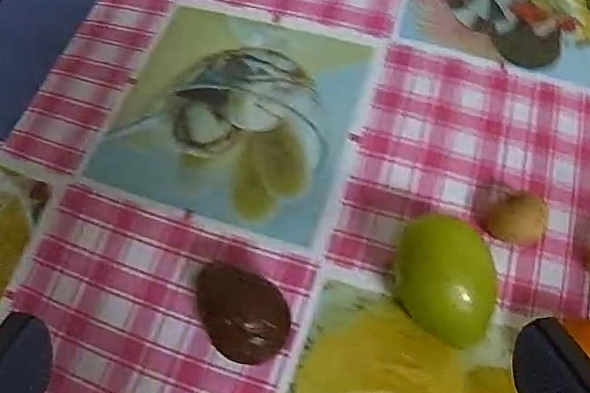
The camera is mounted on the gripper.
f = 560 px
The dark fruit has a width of 35 mm.
